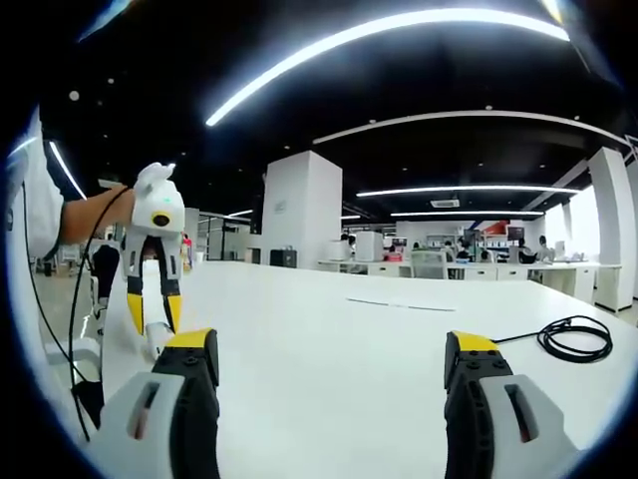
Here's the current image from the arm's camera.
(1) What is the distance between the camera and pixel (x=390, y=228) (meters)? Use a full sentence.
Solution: The distance from the camera to pixel (x=390, y=228) is 5.347 m.
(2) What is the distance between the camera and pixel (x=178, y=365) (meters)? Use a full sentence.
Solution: The distance from the camera to pixel (x=178, y=365) is 0.060 m.
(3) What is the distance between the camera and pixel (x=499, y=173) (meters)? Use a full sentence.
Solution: The distance from the camera to pixel (x=499, y=173) is 3.311 m.
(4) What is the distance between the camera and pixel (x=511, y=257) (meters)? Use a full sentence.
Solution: The distance from the camera to pixel (x=511, y=257) is 2.461 m.
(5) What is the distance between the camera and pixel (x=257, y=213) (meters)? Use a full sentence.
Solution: The distance from the camera to pixel (x=257, y=213) is 3.946 m.
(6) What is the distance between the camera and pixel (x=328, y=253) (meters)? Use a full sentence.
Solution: The distance from the camera to pixel (x=328, y=253) is 3.297 m.
